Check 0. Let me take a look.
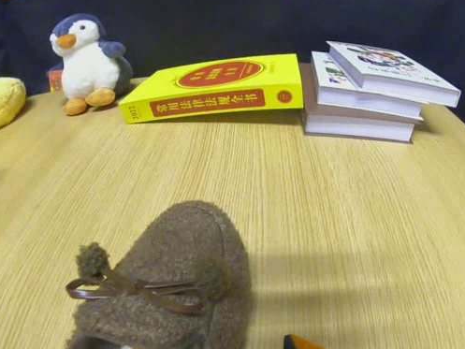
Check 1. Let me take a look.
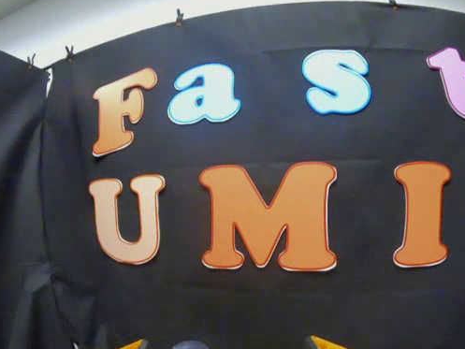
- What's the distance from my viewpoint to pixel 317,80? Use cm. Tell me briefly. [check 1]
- It's about 85.4cm away.
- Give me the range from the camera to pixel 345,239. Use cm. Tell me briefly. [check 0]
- The depth is 25.0cm.
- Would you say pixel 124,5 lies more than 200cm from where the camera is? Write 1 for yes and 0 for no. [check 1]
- 0
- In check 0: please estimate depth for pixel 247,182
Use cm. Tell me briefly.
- 32.0cm.
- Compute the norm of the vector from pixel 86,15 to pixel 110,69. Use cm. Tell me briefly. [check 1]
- About 66.6cm.
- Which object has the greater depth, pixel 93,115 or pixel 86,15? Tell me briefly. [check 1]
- Pixel 86,15 is farther.
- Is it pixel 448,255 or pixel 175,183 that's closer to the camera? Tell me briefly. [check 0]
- Pixel 448,255, I think.
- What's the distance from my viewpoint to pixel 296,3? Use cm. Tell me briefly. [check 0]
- The depth is 55.2cm.
